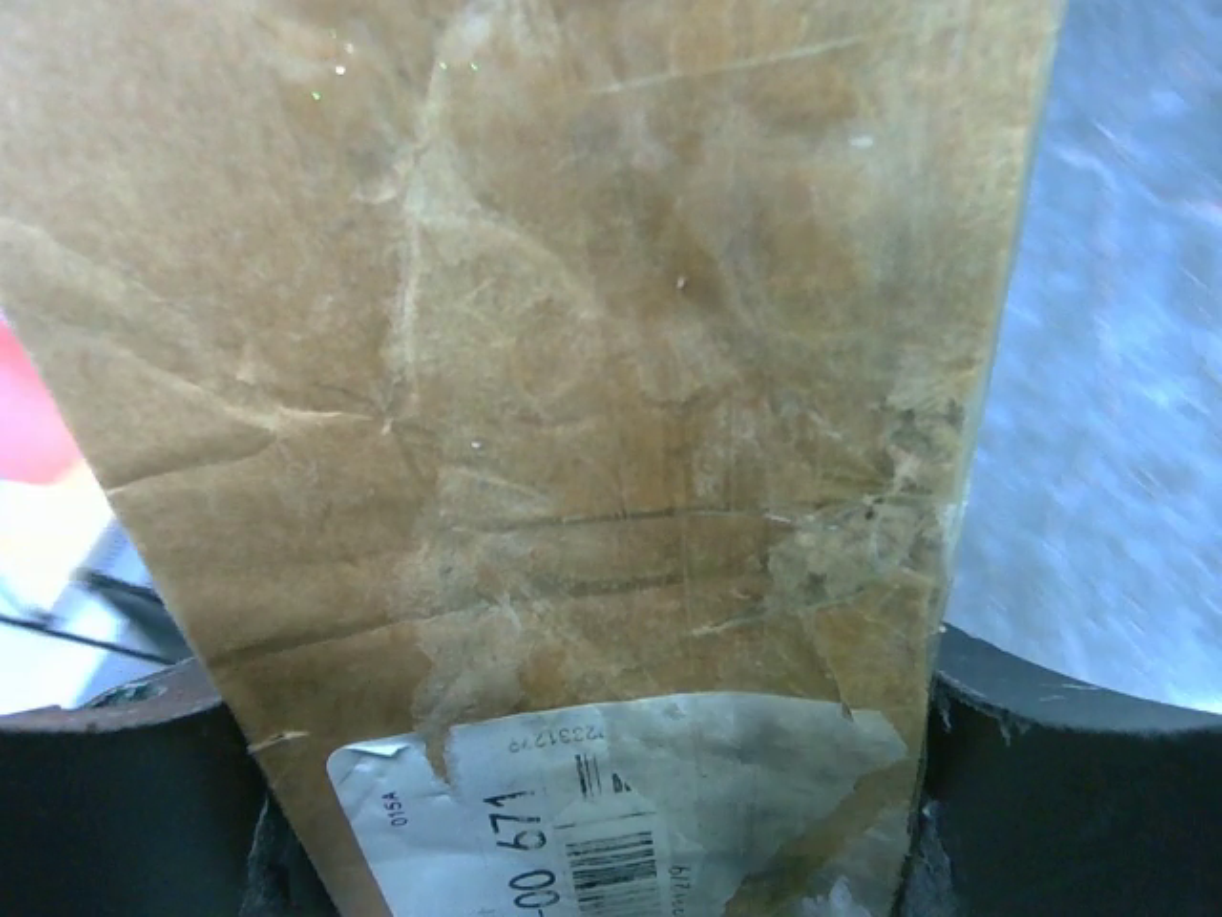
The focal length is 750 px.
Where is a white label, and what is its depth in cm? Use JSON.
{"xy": [638, 807], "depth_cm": 8.1}
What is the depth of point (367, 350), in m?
0.06
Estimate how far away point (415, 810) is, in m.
0.08
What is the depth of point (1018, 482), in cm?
33.5
